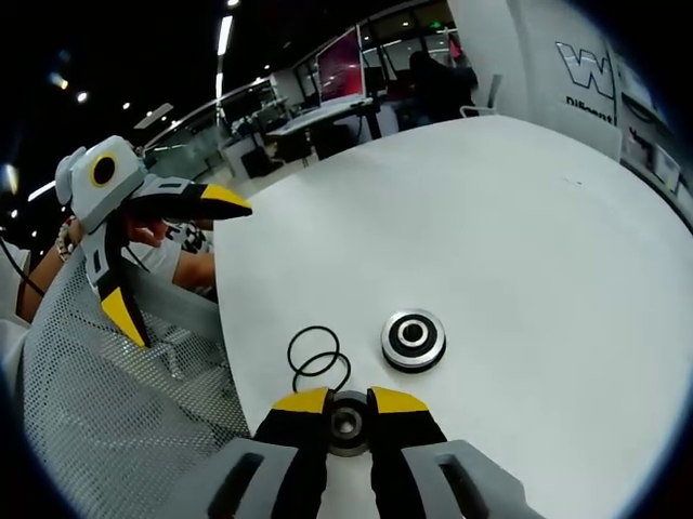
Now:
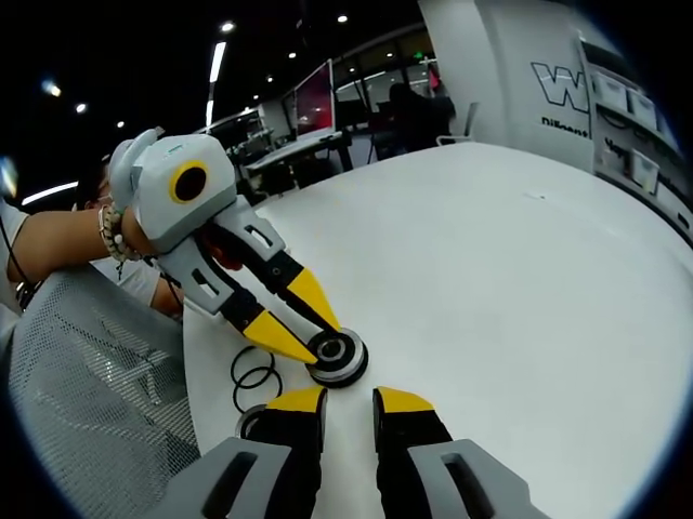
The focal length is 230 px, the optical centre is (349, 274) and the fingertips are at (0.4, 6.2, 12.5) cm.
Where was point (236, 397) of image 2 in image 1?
[296, 385]
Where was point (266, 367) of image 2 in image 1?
[332, 352]
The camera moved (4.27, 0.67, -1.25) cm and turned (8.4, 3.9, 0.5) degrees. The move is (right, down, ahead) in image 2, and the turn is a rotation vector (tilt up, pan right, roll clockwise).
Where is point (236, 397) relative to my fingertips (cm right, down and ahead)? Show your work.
Same point in image 1: (296, 385)
Lens distortion: too large to triangulate
Depth by eye ≈ 14.8 cm
Right of the camera ≈ -9.0 cm
Down from the camera ≈ 9.8 cm
Offset = (right, down, depth) - fingertips = (-9.0, 9.8, 14.8) - (0.4, 6.2, 12.5) = (-9.4, 3.6, 2.3) cm
Between the fingers? no
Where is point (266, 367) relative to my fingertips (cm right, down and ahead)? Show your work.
Same point in image 1: (332, 352)
Lens distortion: too large to triangulate
Depth by eye ≈ 16.7 cm
Right of the camera ≈ -6.7 cm
Down from the camera ≈ 7.5 cm
Offset = (right, down, depth) - fingertips = (-6.7, 7.5, 16.7) - (0.4, 6.2, 12.5) = (-7.1, 1.3, 4.2) cm
Between the fingers? no
